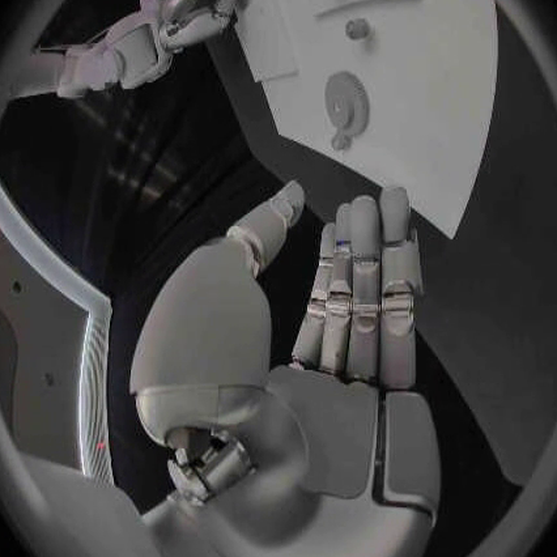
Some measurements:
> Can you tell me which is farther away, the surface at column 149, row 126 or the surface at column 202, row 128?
the surface at column 202, row 128
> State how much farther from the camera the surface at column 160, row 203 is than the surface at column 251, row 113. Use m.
0.988 metres
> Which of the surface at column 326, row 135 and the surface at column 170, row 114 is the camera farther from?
the surface at column 170, row 114
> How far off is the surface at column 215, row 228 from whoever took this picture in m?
1.414 metres
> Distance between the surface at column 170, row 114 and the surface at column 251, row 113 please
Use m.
1.136 metres
